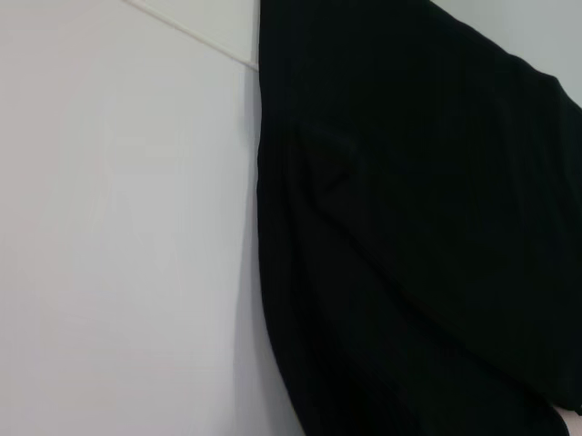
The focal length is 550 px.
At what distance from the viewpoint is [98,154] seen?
216 mm

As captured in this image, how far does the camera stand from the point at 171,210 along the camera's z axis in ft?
0.735

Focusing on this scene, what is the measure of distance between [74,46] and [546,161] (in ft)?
1.211

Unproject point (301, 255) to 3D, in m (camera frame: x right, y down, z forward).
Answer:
(0.008, 0.015, 0.248)

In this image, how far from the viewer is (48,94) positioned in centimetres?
21.4

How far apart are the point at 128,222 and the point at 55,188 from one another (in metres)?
0.028

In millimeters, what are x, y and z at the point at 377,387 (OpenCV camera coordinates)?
(39, 70, 236)

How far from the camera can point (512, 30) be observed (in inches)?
21.72

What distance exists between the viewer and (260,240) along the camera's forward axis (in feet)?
0.789

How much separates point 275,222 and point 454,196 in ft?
0.493

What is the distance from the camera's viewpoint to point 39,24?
226mm

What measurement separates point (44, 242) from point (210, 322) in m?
0.066

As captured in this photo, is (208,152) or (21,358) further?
(208,152)

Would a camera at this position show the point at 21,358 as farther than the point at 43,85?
No

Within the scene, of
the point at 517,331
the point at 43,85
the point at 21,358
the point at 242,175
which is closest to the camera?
the point at 21,358

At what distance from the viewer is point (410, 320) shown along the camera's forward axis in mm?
274

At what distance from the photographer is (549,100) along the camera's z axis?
514 mm

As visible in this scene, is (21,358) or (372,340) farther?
(372,340)

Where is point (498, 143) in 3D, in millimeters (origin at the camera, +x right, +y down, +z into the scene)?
(160, -59, 416)

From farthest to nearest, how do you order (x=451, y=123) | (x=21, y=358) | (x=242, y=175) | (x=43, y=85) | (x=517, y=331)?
(x=451, y=123) > (x=517, y=331) > (x=242, y=175) > (x=43, y=85) > (x=21, y=358)

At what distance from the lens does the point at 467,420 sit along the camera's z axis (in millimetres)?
265

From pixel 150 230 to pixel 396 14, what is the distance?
286mm

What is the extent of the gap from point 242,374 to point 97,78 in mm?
134
